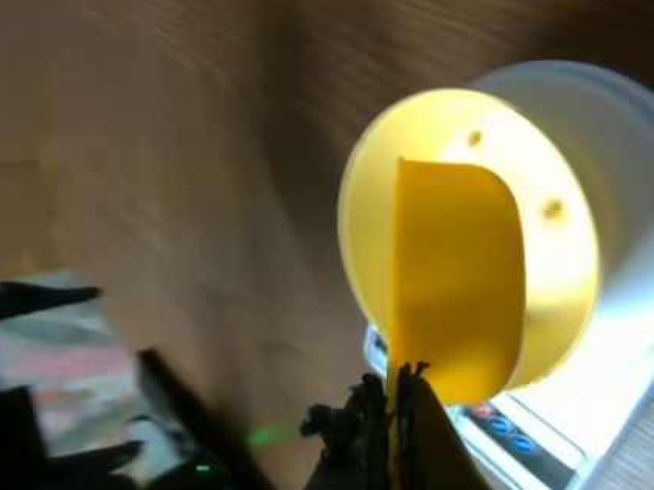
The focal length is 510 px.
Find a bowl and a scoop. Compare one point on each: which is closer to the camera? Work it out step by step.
Bowl: at (566, 227), depth: about 16.4 cm
Scoop: at (459, 279), depth: about 10.9 cm
Comparison: 10.9 < 16.4
Closer: scoop
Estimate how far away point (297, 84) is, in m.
0.362
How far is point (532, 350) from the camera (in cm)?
18.4
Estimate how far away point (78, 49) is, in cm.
63.3
